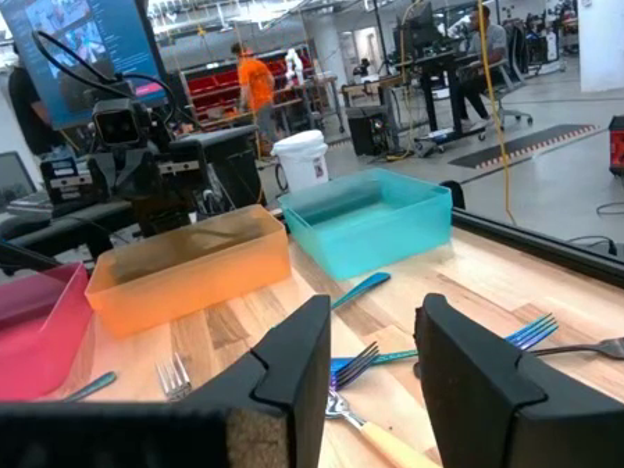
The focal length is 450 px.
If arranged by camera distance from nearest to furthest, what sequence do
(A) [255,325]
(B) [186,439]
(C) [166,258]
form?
1. (B) [186,439]
2. (A) [255,325]
3. (C) [166,258]

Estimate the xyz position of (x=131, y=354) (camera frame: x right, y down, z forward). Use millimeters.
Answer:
(-185, 124, 466)

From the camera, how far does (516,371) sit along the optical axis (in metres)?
0.066

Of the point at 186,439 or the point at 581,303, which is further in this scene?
the point at 581,303

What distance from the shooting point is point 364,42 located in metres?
4.926

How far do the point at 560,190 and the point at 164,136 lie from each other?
329.7 cm

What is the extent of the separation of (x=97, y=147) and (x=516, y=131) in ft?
16.129

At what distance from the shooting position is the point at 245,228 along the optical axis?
28.94 inches

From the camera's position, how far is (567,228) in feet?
8.560

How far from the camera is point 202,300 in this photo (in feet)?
1.856

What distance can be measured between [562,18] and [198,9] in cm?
403.3

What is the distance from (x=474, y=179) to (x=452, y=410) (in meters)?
3.903

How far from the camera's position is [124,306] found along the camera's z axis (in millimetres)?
543

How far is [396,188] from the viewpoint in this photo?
28.48 inches

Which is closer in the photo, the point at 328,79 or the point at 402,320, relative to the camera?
the point at 402,320

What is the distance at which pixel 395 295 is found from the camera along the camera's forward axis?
1.524 ft

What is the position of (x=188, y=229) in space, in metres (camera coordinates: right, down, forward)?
(-0.194, -0.006, 0.717)

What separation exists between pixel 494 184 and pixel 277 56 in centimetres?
264.7

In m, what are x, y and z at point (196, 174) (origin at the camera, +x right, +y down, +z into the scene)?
(-0.143, -0.074, 0.567)

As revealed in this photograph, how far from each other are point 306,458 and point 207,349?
393 millimetres

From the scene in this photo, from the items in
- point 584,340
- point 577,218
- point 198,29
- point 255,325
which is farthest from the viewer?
point 198,29

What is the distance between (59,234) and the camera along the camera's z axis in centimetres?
124.6

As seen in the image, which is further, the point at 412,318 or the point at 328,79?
the point at 328,79
